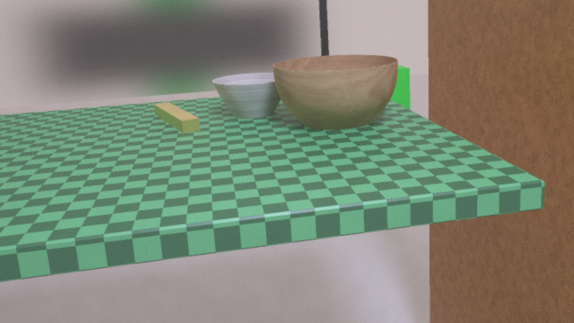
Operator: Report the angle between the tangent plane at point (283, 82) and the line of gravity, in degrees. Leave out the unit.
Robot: 6
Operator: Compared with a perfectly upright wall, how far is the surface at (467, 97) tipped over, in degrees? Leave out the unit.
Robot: 0
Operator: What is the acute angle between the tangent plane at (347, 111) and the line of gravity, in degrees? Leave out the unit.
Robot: 30
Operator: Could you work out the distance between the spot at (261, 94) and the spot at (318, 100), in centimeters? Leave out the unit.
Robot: 14
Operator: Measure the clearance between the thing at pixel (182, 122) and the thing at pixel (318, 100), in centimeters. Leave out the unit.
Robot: 12
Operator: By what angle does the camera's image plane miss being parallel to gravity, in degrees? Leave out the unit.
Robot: 17
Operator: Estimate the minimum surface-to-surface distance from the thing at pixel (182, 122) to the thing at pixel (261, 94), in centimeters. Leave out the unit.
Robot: 6
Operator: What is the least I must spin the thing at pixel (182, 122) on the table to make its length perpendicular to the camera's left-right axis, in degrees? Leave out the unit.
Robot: 26
